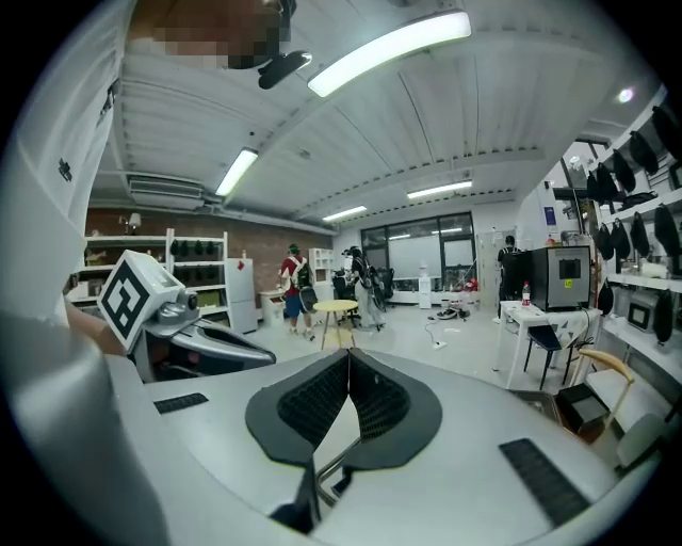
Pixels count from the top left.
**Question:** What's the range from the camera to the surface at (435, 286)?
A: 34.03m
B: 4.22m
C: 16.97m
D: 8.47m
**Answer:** B

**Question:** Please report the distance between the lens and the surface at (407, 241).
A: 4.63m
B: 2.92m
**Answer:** A

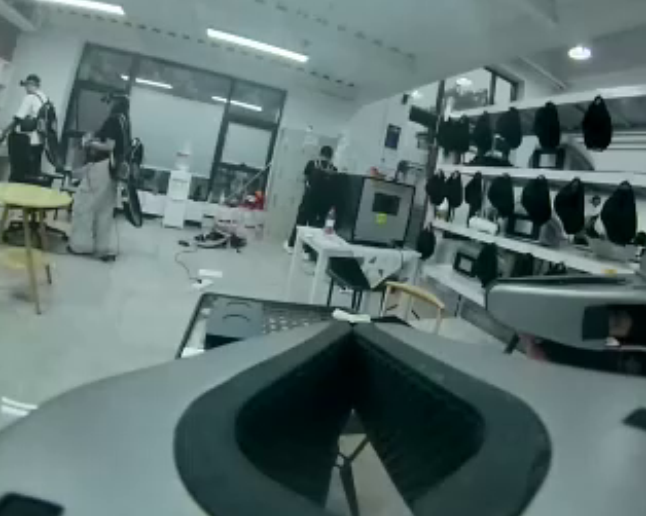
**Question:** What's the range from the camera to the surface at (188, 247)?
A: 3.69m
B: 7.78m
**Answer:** A

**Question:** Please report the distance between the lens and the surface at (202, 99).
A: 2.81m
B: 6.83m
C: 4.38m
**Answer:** C

